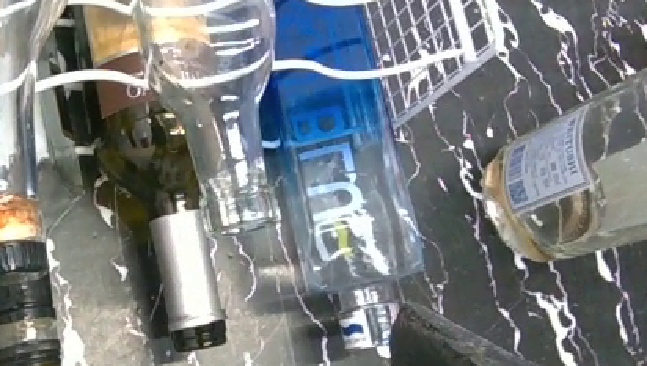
1. Checking: how far is the spot at pixel <409, 259> from my camera right now? Roughly is fine. Write numbers in words.
Thirty-seven centimetres
2. Work out how far the spot at pixel <228, 132> is from the camera's viewpoint. Roughly is fine. Write numbers in words.
Twenty-eight centimetres
3. The spot at pixel <101, 167> is less than 54 centimetres from camera, true?
Yes
4. The spot at pixel <212, 173> vs the spot at pixel <374, 289>, which is nearer the lens?
The spot at pixel <212, 173>
5. What's the distance from my viewpoint to the spot at pixel <508, 329>? Roughly is fine. Write numbers in words.
Forty-seven centimetres
